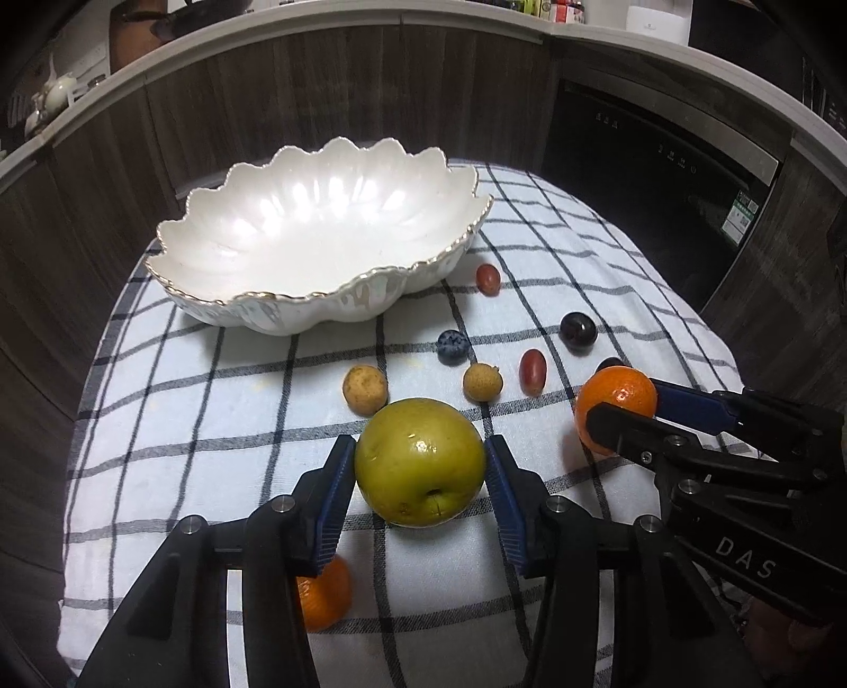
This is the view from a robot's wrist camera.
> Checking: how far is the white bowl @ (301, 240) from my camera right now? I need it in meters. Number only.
0.284
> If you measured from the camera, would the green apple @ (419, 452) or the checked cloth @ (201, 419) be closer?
green apple
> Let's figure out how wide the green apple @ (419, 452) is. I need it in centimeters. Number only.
4.5
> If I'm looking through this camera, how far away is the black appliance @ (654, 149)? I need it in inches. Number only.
15.1
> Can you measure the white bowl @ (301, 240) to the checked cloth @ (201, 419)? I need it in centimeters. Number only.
19.2
